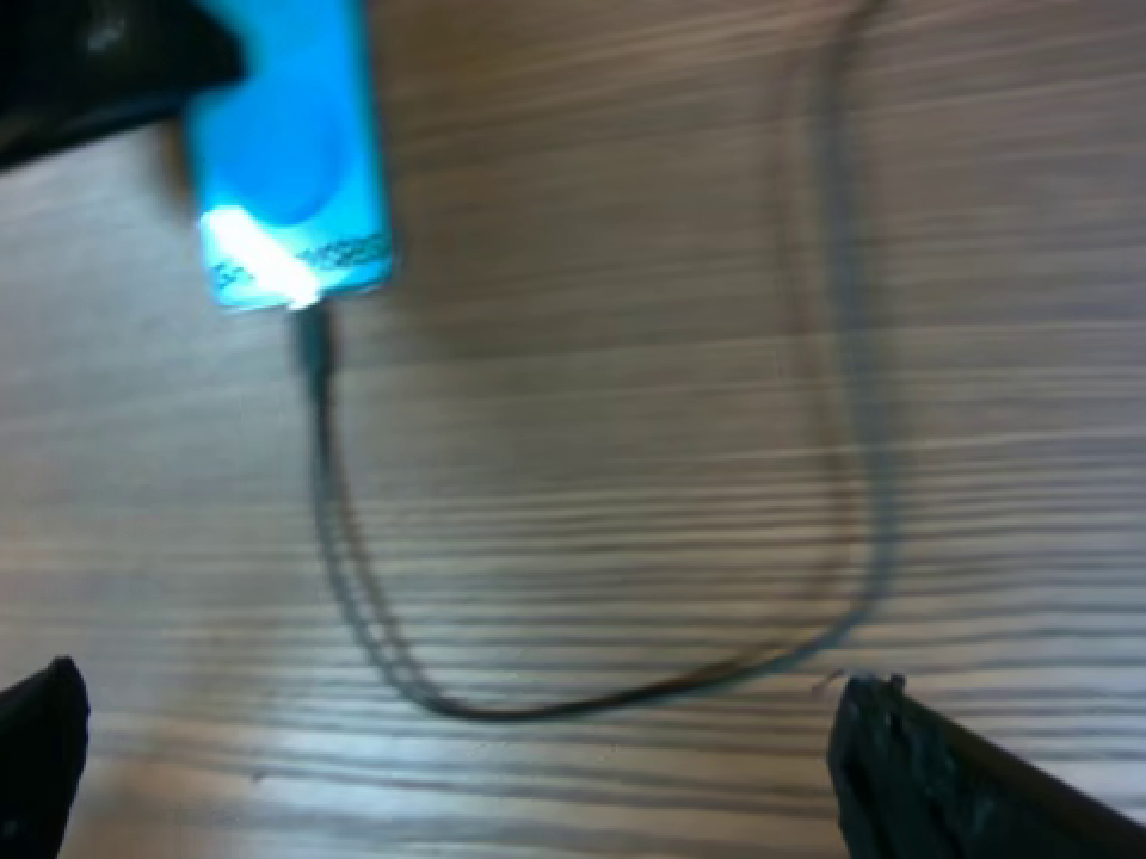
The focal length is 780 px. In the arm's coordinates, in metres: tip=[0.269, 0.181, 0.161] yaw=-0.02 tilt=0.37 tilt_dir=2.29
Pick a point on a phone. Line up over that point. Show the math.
Phone: at (290, 192)
Where the gripper would land: (594, 454)
Error right in the picture ~ -0.106 m
Error up in the picture ~ 0.088 m
Picture right, in the arm's axes = (cos(yaw), sin(yaw)) = (cos(-0.02), sin(-0.02)) = (1.000, -0.020)
Picture up, in the arm's axes = (-sin(yaw), cos(yaw)) = (0.020, 1.000)
Move = error right * picture right + error up * picture up = -0.106 * (1.000, -0.020) + 0.088 * (0.020, 1.000) = (-0.104, 0.090) m
Target = tip + move = (0.269, 0.181) + (-0.104, 0.090) = (0.165, 0.271) m
Distance to move = sqrt((-0.104)**2 + 0.090**2) = 0.138 m
Lined up before moving (within 0.02 m)? 0.138 >= 0.02, so no
